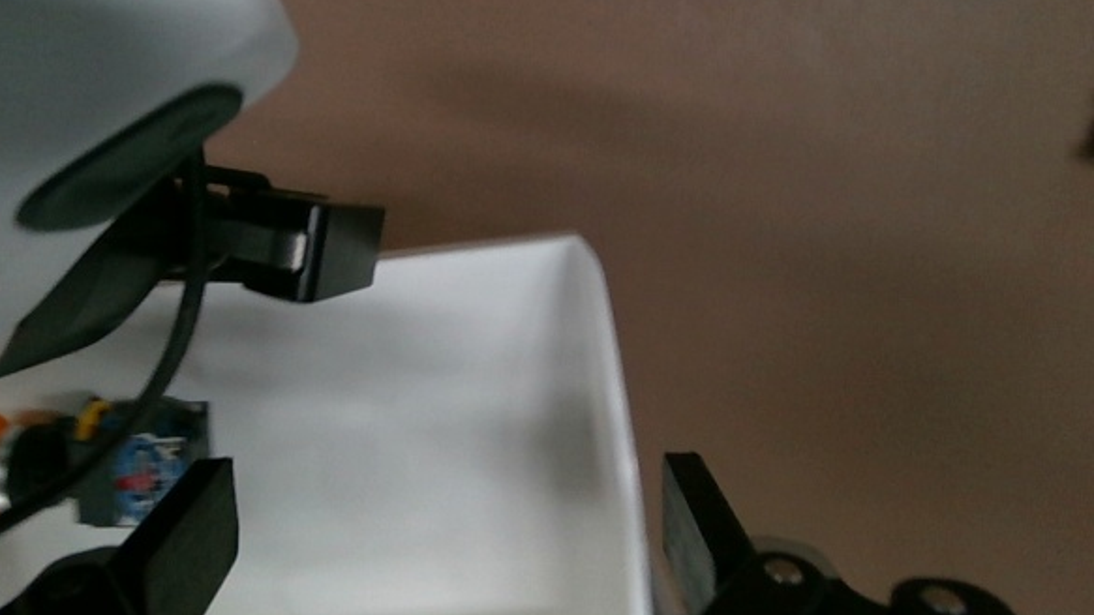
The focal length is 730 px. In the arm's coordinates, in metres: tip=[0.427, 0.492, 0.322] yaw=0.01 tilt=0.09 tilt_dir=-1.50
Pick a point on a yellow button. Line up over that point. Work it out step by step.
Yellow button: pixel (10, 465)
Where the gripper would land: (463, 308)
Gap right in the picture ≈ -0.153 m
Gap up in the picture ≈ -0.043 m
Picture right, in the arm's axes = (cos(yaw), sin(yaw)) = (cos(0.01), sin(0.01)) = (1.000, 0.010)
Picture up, in the arm's axes = (-sin(yaw), cos(yaw)) = (-0.010, 1.000)
Move = gap right · picture right + gap up · picture up = -0.153 · (1.000, 0.010) + (-0.043) · (-0.010, 1.000) = (-0.153, -0.045) m
Goal = tip + move = (0.427, 0.492) + (-0.153, -0.045) = (0.274, 0.447) m
Length of the move = √((-0.153)² + (-0.045)²) = 0.159 m
Already lined up (within 0.02 m)? 0.159 ≥ 0.02, so no
